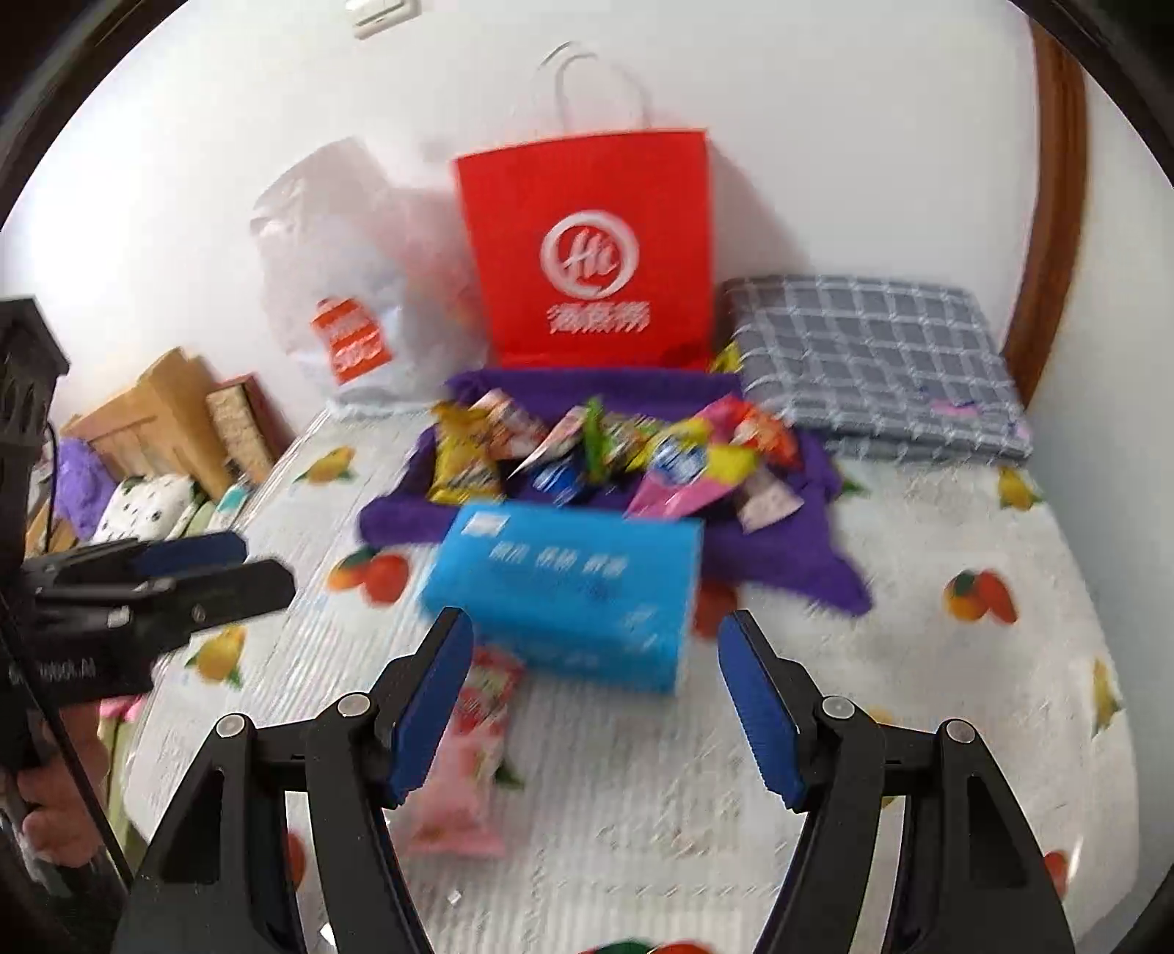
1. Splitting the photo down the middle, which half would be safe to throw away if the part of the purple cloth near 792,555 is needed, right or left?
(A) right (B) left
(B) left
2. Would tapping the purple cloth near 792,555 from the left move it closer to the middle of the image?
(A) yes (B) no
(B) no
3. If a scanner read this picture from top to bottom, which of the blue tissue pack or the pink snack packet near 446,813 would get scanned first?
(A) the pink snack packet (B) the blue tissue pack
(B) the blue tissue pack
